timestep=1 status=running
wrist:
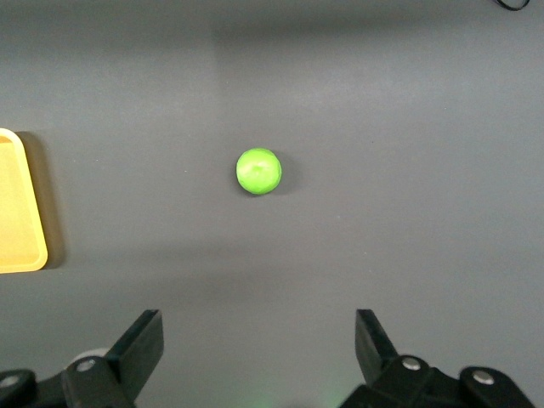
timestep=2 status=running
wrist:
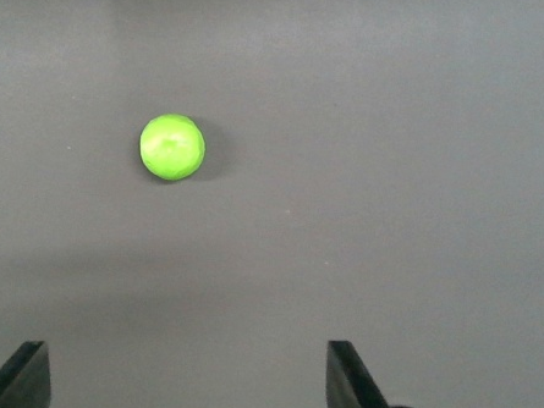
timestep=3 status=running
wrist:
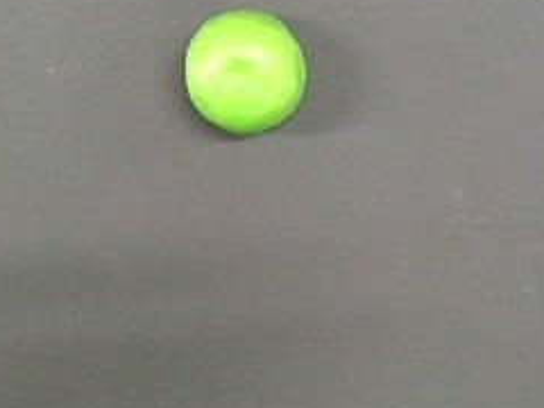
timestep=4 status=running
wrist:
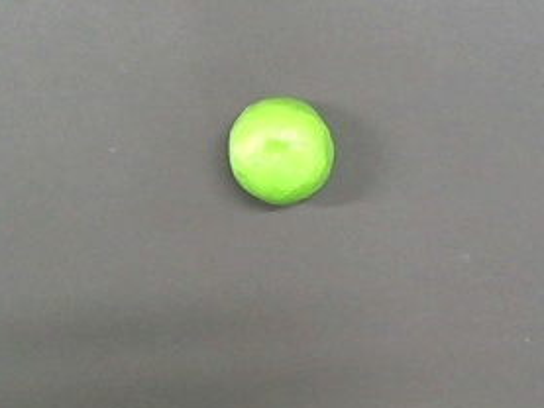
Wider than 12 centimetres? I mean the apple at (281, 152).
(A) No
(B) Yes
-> (A)
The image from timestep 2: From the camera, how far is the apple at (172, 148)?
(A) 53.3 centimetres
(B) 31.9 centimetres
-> (A)
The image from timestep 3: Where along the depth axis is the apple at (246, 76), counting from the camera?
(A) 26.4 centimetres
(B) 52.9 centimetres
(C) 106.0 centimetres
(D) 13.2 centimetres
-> (B)
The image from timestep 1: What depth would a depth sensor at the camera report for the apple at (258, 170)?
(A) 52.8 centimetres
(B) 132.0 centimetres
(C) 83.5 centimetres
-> (A)
